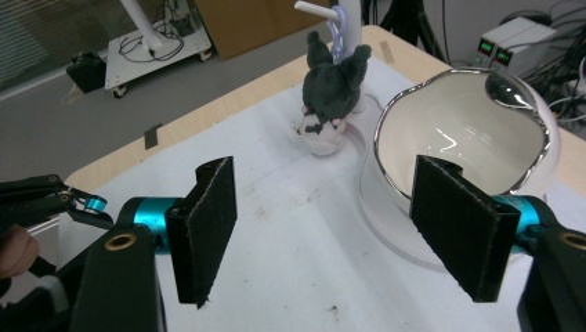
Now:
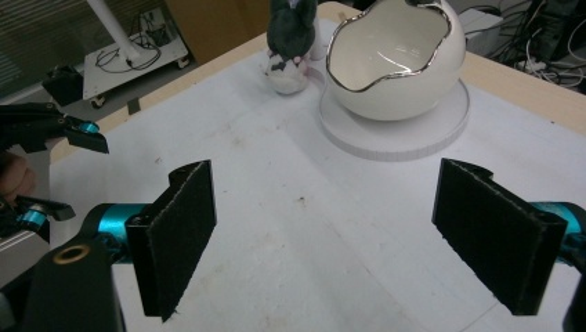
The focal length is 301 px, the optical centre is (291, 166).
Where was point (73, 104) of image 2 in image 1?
[96, 92]
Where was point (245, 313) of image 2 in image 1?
out of view
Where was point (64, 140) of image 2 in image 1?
[81, 170]
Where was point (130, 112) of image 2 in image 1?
[147, 146]
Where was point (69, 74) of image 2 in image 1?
[93, 60]
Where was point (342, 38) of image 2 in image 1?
[394, 112]
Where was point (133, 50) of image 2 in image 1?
[156, 39]
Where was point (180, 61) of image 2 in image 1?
[202, 54]
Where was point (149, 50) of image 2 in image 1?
[173, 40]
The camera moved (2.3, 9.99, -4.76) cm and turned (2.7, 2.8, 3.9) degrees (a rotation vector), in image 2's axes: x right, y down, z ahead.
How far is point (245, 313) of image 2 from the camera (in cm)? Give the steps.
Match in image 1: out of view, so can't triangulate
Depth ~ 24.2 cm
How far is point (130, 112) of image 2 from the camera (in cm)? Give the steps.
Match in image 1: (147, 146)
Lens distortion: small
Without the rotation = (147, 146) rotated by (-2.7, -2.8, -3.9) degrees = (128, 170)
Disparity in y = 170 - 112 = 58 px
Pixels from centre = 170 - 166 = 4 px
Depth = (focal length * move down - pixels from centre * move ahead) / disparity = (301 * 9.99 - 4 * (-4.76)) / 58 = (3006.99 - (-19.04)) / 58 = 3026.03 / 58 = 52.2 cm
